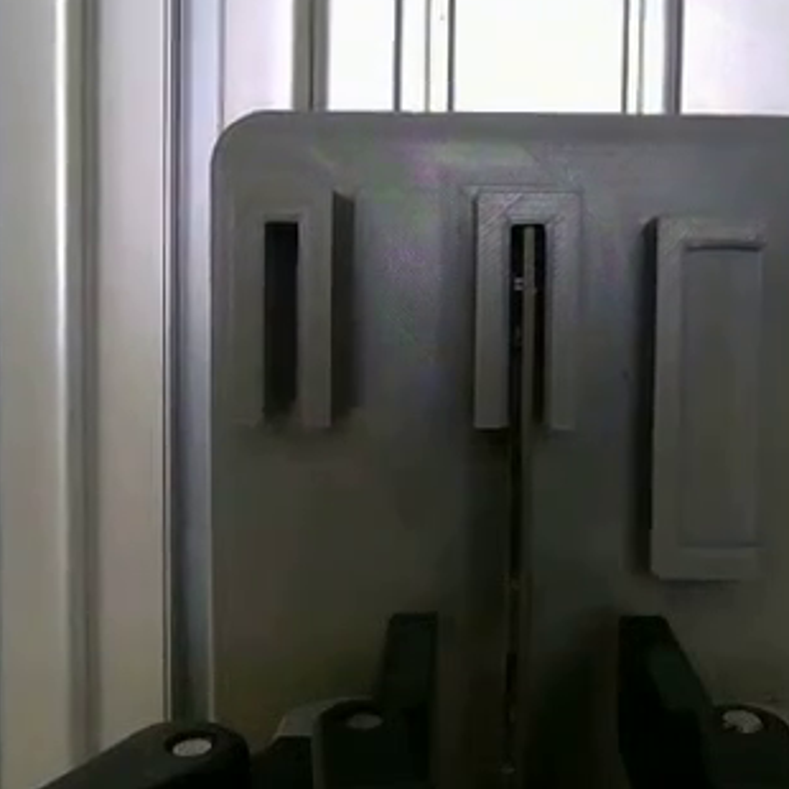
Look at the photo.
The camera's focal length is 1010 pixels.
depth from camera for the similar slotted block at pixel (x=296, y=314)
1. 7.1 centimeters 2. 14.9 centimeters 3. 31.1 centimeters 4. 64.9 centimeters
2. 14.9 centimeters
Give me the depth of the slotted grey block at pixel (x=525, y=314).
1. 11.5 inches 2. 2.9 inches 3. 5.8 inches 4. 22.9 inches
3. 5.8 inches
